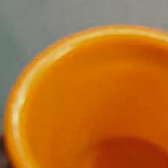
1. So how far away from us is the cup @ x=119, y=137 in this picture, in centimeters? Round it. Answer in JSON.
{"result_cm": 16}
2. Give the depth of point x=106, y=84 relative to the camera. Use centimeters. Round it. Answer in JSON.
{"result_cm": 15}
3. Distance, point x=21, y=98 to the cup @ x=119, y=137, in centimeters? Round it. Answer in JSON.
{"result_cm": 5}
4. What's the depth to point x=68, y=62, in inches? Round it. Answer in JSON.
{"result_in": 5}
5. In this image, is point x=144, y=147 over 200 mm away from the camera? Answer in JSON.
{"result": false}
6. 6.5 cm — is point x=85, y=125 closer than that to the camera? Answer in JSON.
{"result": false}
